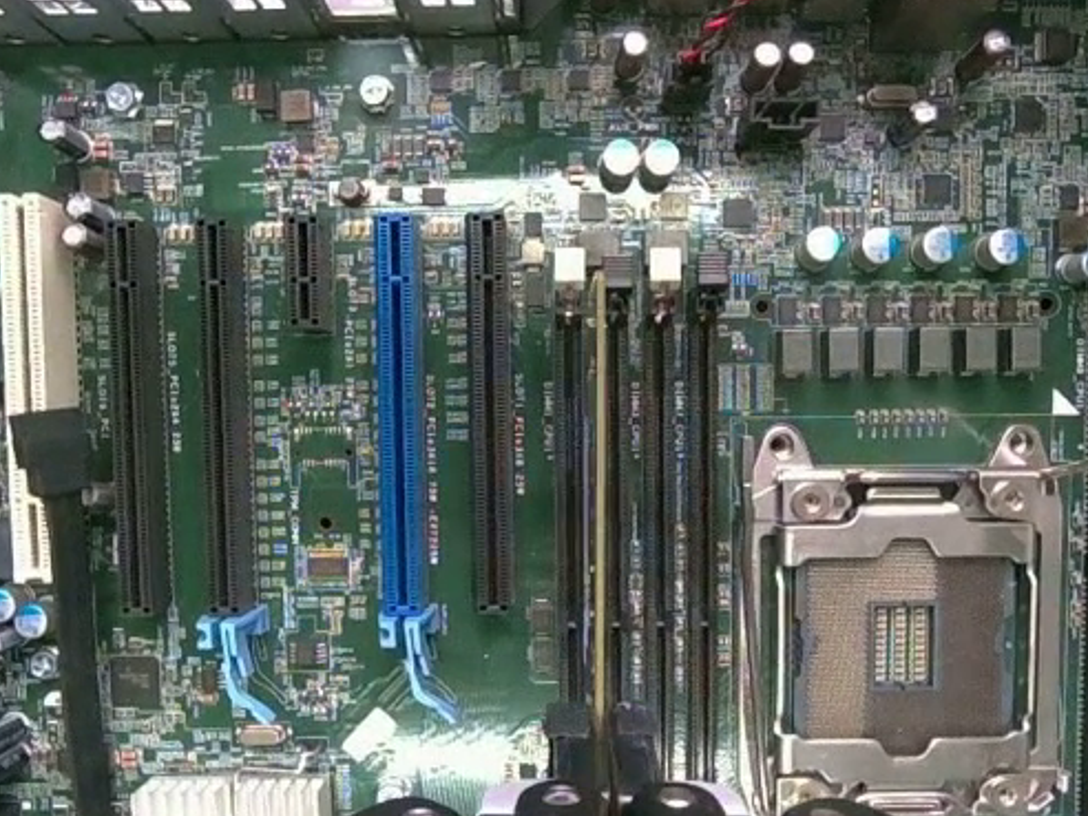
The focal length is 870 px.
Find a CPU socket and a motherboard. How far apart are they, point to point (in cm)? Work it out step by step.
CPU socket: pixel (901, 589), depth: about 20.2 cm
Motherboard: pixel (518, 374), depth: about 20.2 cm
Offset across the image: about 10.2 cm
Depth offset = 20.2 - 20.2 = 0.0 cm
Total distance = sqrt(offset across the image^2 + depth offset^2) = sqrt(10.2^2 + 0.0^2) = 10.2 cm
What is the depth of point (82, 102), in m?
0.200
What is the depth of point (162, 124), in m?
0.200
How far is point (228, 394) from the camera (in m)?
0.199
